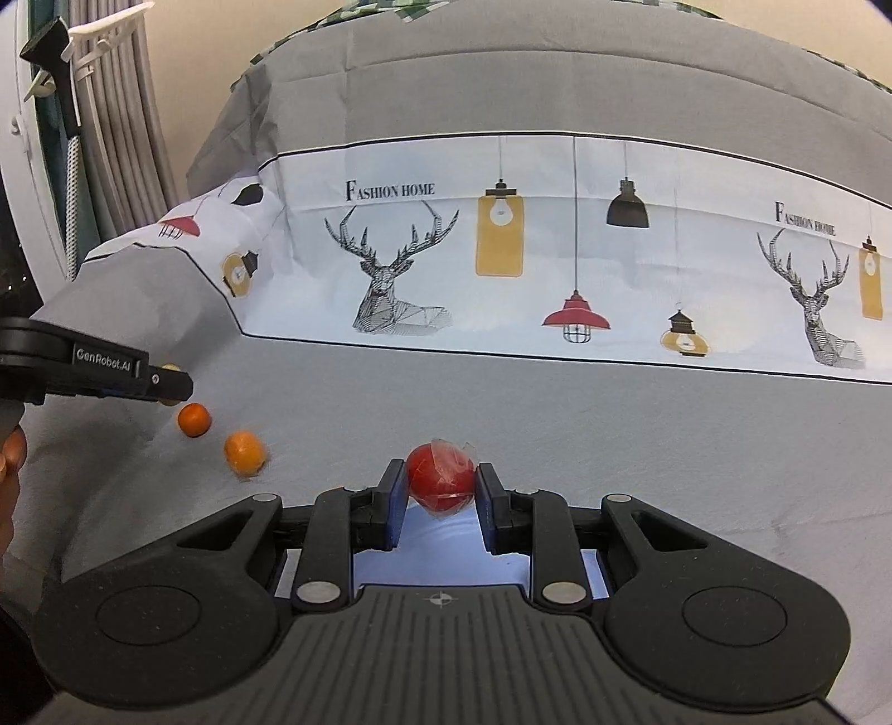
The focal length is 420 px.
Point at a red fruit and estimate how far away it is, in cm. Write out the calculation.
Pixel: (441, 469)
Edges: (438, 440), (445, 514)
Size in the image = √((445 - 438)² + (514 - 440)²) = 74 px
Real size ≈ 2.6 cm
Distance from the camera = focal length × real size / size in the image = 420 × 2.6 / 74 = 14.8 cm
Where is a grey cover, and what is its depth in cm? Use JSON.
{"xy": [781, 467], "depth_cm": 29.0}
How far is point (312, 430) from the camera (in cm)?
39.3
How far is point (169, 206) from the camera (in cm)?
85.8
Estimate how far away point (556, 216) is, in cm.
50.0
